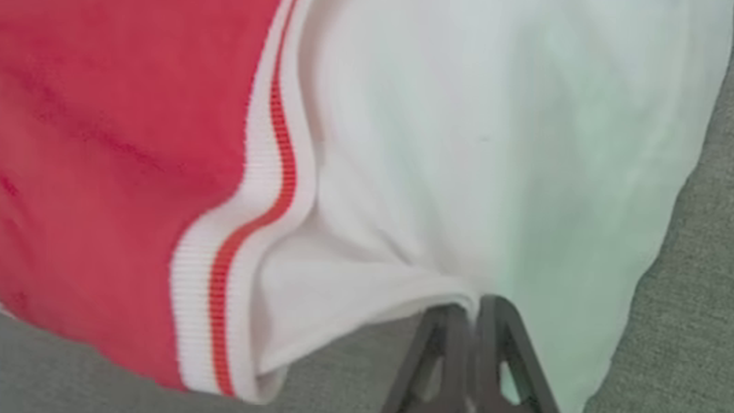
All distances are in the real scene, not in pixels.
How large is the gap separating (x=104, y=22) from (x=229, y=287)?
77 millimetres

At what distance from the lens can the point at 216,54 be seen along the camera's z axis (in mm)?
146

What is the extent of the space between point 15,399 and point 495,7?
17.6 centimetres

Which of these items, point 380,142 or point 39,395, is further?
point 39,395

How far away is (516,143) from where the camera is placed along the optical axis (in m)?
0.116

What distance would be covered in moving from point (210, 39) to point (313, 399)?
89mm

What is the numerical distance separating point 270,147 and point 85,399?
0.360ft

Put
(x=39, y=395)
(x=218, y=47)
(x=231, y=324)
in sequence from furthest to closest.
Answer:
(x=39, y=395), (x=218, y=47), (x=231, y=324)

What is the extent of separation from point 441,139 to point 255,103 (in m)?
0.040

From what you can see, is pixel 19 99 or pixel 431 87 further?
pixel 19 99

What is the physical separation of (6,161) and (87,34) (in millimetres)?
32

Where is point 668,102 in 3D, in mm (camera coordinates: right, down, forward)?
(59, -20, 127)

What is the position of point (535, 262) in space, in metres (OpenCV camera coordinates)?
(0.031, 0.010, 0.121)

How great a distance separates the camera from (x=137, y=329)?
128 mm

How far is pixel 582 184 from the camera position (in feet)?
0.410

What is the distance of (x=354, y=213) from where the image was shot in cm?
12.3

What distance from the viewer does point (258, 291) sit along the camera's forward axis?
11.7 cm

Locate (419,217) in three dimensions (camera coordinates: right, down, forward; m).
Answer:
(0.009, 0.002, 0.118)

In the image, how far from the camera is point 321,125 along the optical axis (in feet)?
0.425

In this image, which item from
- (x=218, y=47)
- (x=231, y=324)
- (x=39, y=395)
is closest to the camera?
(x=231, y=324)

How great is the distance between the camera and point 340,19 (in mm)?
132

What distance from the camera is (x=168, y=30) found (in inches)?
5.98
